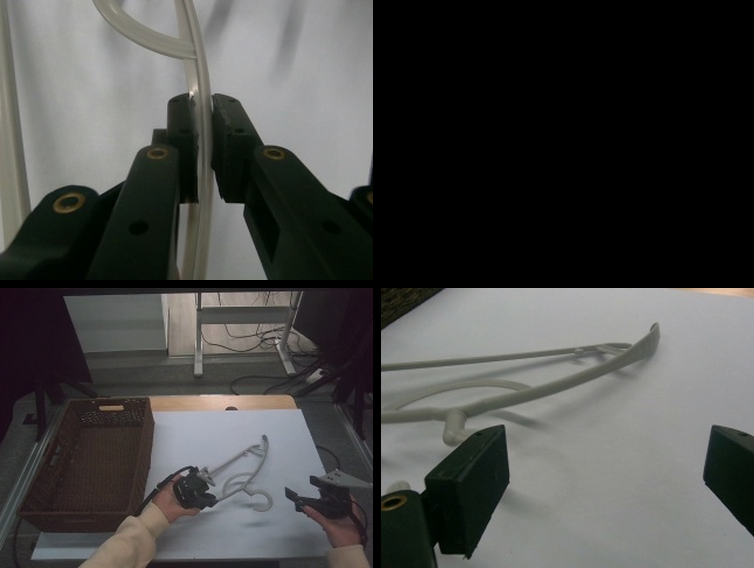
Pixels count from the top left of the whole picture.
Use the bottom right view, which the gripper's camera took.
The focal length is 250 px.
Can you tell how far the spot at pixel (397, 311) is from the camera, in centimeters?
~38 cm

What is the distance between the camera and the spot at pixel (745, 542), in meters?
~0.16 m

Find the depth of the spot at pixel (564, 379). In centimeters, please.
~27 cm

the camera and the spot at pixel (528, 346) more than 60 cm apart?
no

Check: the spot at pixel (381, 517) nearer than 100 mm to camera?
yes

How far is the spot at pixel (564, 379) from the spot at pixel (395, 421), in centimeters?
~17 cm

